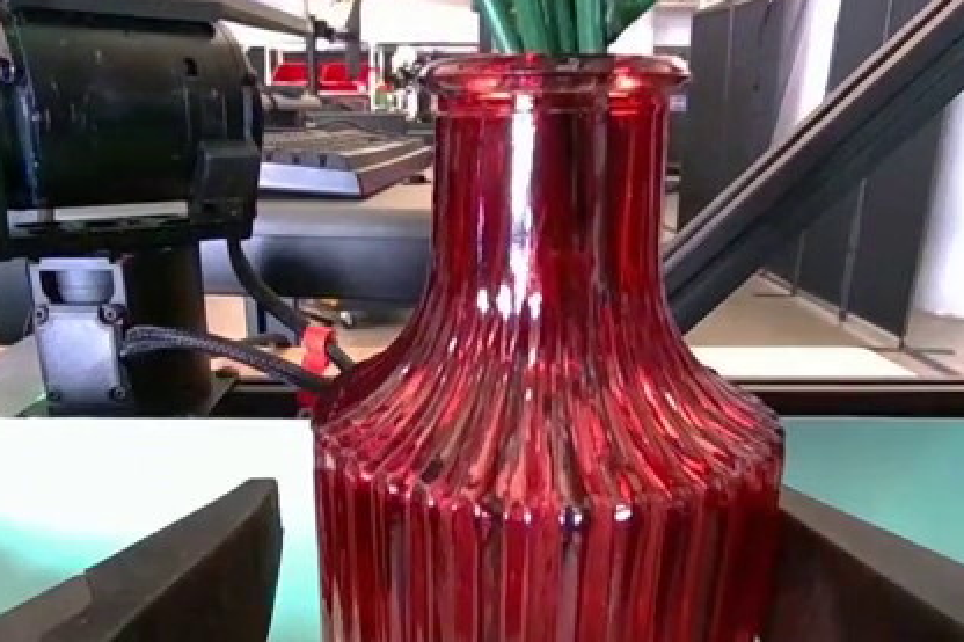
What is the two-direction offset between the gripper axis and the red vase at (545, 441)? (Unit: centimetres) 0 cm right, 2 cm up
